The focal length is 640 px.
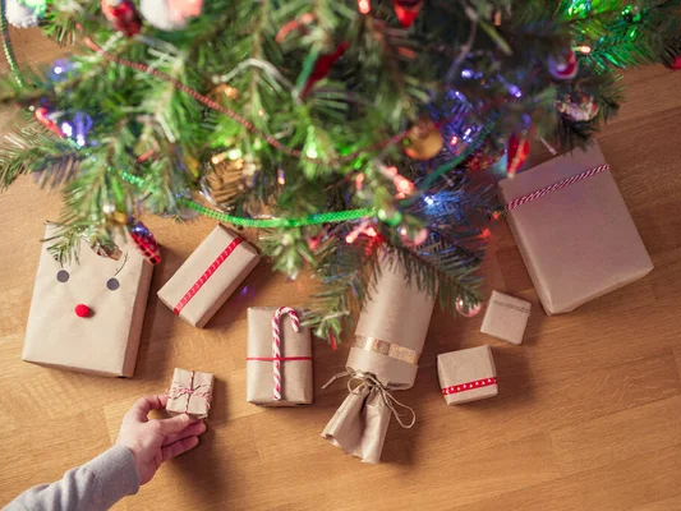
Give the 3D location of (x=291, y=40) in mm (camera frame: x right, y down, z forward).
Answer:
(-48, -212, 635)

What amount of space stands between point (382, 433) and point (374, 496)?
156 millimetres

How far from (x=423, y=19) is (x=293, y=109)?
6.6 inches

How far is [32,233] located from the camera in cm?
138

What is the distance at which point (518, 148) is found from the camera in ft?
2.96

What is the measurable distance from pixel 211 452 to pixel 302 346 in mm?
298

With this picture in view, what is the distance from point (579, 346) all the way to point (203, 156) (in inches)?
35.0

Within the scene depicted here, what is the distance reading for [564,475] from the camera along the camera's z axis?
4.23 ft

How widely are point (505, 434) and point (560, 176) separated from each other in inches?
20.7

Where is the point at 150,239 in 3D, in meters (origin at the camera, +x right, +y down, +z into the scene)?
(-0.37, -0.03, 1.26)

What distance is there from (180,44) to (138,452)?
0.83m

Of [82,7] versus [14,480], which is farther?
[14,480]

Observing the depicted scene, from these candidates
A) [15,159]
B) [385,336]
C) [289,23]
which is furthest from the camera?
[385,336]

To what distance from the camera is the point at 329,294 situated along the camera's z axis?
0.89 meters

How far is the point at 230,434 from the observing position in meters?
1.32

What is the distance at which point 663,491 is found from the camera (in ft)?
4.20

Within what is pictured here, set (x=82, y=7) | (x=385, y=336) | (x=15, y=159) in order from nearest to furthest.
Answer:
1. (x=82, y=7)
2. (x=15, y=159)
3. (x=385, y=336)

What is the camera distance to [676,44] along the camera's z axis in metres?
0.97

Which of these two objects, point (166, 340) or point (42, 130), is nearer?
point (42, 130)

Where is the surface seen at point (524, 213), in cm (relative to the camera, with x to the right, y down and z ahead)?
(36, -8, 124)

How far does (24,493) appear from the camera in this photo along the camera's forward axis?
1167 mm

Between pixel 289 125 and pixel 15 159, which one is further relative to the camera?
pixel 15 159

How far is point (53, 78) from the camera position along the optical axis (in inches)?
28.6
